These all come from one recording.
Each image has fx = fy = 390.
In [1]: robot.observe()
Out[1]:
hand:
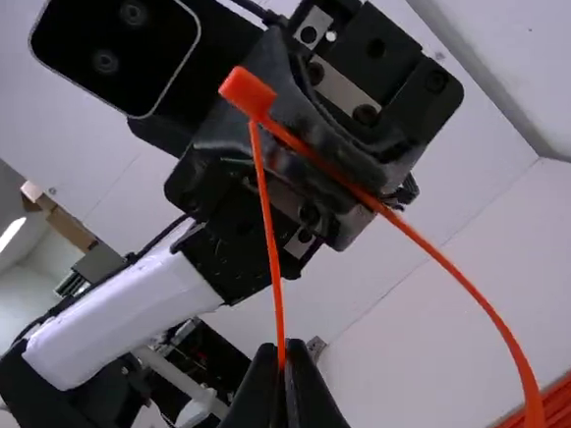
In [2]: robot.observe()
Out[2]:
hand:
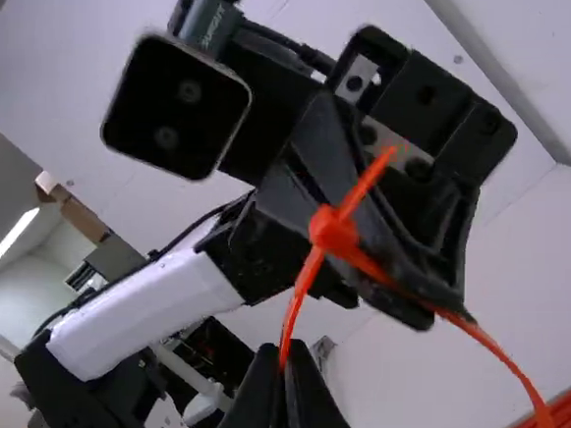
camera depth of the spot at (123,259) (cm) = 178
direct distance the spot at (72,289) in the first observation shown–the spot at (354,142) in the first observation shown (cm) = 637
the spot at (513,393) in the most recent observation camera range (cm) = 51
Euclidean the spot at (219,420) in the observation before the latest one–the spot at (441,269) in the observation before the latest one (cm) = 84
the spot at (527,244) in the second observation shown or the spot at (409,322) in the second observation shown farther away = spot at (527,244) in the second observation shown
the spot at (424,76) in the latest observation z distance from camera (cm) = 13
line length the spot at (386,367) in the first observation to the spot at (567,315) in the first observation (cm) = 31
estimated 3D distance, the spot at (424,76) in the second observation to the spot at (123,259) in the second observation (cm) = 184
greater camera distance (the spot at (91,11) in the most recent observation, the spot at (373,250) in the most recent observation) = spot at (91,11) in the most recent observation
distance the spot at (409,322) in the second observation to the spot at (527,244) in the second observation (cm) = 74
